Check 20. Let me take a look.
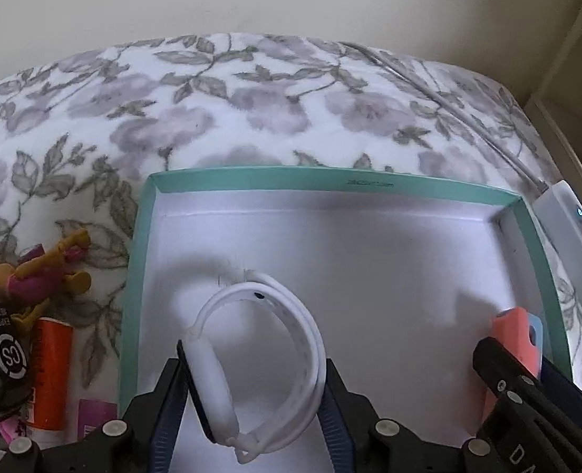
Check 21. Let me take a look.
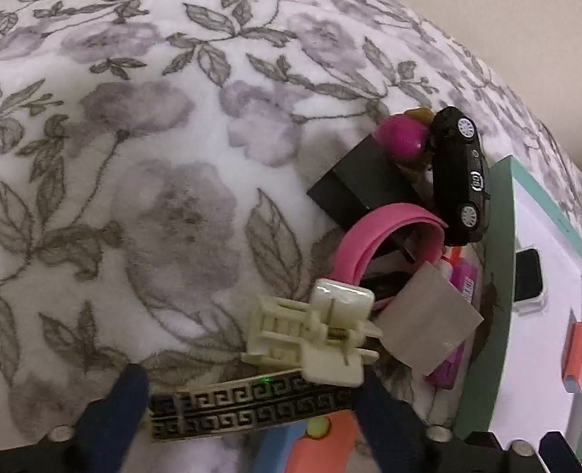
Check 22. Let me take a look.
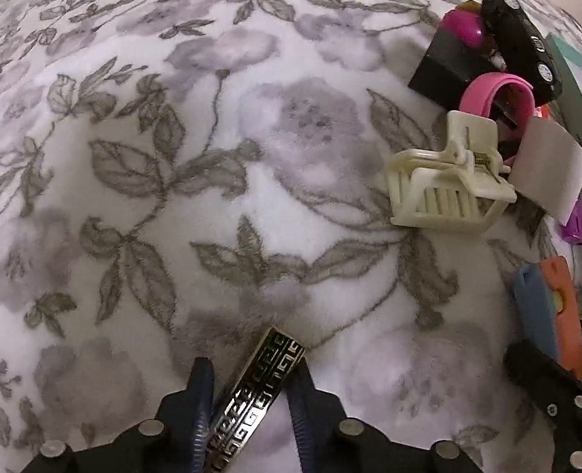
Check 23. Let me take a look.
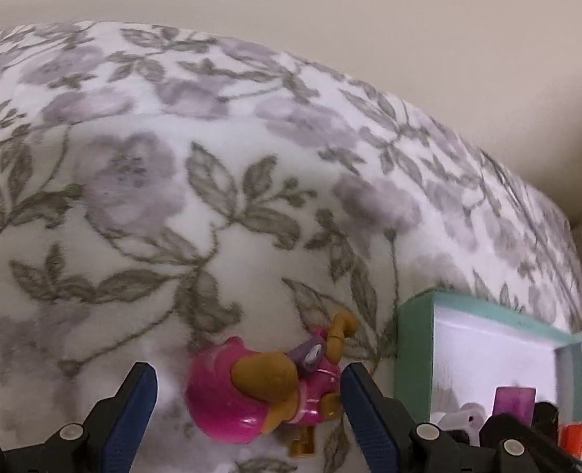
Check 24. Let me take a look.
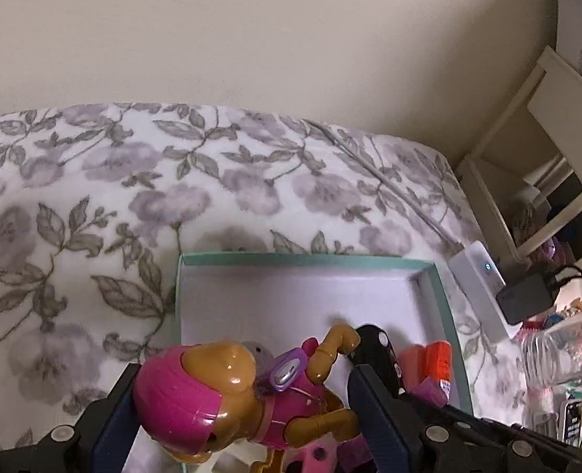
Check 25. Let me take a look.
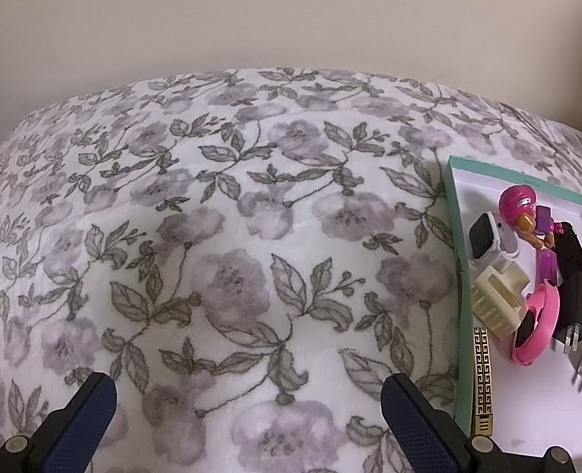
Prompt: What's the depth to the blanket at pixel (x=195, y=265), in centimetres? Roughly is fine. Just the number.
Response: 28

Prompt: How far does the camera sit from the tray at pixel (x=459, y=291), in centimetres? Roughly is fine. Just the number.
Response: 24

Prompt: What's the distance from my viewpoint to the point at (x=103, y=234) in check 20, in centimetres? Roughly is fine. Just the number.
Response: 16

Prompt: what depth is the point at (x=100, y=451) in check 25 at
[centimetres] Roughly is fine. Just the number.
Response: 18

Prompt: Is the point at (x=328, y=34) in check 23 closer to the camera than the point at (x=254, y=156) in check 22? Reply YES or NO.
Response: NO.

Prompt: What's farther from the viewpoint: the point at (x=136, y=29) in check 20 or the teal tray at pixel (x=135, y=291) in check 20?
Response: point at (x=136, y=29) in check 20

